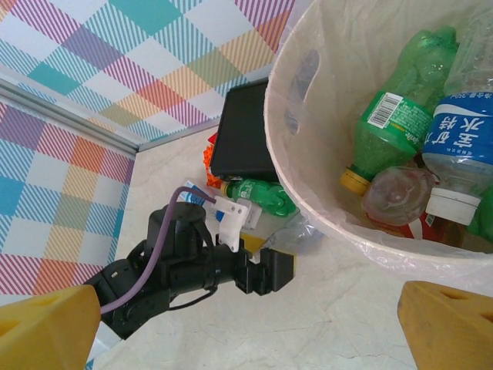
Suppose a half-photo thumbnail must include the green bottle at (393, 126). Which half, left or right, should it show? right
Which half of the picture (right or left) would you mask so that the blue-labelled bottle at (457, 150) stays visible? left
